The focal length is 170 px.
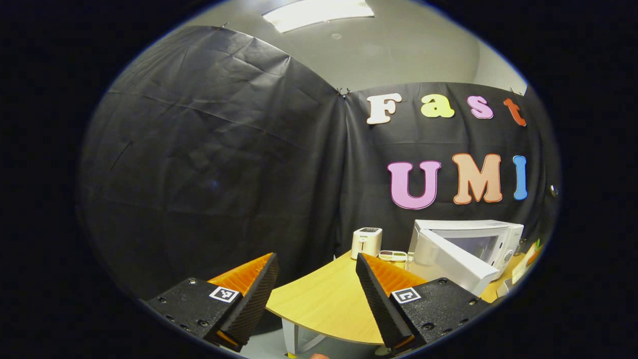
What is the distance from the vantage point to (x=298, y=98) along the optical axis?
2.447 feet

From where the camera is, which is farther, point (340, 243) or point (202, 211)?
point (340, 243)

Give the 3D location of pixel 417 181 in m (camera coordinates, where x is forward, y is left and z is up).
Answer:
(0.764, -0.536, -0.010)

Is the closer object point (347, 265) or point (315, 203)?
point (347, 265)

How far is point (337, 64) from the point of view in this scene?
4.190ft

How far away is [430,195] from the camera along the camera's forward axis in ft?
2.31

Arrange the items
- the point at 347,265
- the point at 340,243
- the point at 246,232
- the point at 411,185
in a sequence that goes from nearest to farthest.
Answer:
the point at 246,232
the point at 347,265
the point at 411,185
the point at 340,243

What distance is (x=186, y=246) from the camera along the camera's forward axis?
12.05 inches

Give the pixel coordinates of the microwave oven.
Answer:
(475,246)

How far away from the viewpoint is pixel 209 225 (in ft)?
1.24

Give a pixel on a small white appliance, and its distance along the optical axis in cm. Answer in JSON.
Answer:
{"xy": [366, 242], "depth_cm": 65.7}

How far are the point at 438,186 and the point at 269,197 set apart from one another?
819 mm

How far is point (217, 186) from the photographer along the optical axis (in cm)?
41.7

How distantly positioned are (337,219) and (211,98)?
0.96 meters

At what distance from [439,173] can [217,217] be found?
1.00 metres

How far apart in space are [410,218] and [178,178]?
1.01 metres

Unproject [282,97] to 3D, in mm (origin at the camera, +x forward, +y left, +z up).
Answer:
(649, 170, 433)

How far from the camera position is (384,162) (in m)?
0.91

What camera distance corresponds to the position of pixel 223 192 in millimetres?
432
